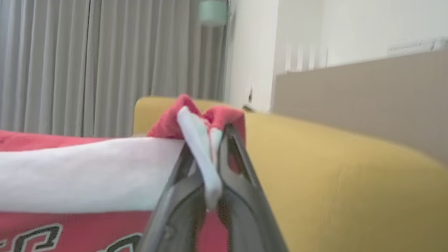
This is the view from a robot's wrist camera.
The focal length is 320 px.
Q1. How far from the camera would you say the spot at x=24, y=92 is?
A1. 3377 millimeters

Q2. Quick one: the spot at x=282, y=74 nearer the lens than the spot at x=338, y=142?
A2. No

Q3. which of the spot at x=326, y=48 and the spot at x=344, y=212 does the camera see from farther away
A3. The spot at x=326, y=48

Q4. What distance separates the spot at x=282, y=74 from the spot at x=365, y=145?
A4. 1159 millimeters

